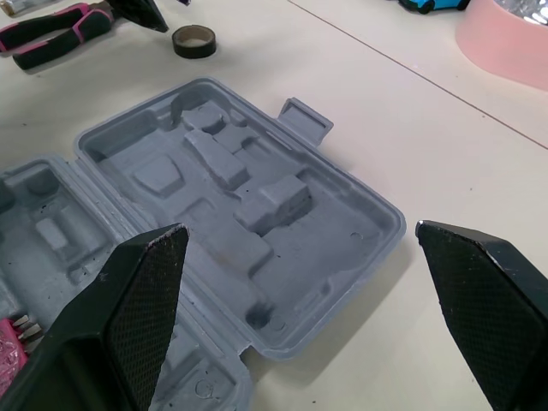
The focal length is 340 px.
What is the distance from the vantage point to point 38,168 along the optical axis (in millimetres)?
212

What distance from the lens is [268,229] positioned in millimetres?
208

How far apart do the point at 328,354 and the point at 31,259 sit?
17.3 cm

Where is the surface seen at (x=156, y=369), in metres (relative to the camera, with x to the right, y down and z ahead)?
(-0.026, 0.036, 0.074)

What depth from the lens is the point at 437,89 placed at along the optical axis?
12.54 inches

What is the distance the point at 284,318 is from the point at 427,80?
0.278m

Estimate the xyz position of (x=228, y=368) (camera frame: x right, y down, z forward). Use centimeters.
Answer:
(-2.1, 7.3, 15.2)

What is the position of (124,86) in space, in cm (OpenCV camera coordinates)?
(-13.1, -10.4, 29.0)

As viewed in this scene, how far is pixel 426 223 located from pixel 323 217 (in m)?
0.121

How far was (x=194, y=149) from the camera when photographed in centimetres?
23.6

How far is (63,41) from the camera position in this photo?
31.0 centimetres

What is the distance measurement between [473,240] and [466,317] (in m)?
0.019

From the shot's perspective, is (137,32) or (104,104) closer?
(104,104)

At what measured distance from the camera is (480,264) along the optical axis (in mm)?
71

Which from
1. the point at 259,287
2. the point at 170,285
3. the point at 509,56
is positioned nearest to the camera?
the point at 170,285

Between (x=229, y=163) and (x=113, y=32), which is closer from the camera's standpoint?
(x=229, y=163)

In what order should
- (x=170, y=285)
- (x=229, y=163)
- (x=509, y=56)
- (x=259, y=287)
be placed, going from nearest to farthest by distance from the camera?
(x=170, y=285), (x=259, y=287), (x=229, y=163), (x=509, y=56)

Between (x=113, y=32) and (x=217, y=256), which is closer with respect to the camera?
(x=217, y=256)

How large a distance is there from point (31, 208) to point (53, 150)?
0.056 m

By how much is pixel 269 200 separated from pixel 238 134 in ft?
0.225

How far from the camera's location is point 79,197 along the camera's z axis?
0.204 meters

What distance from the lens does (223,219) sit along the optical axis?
0.210 m

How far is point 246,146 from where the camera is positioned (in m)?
0.246
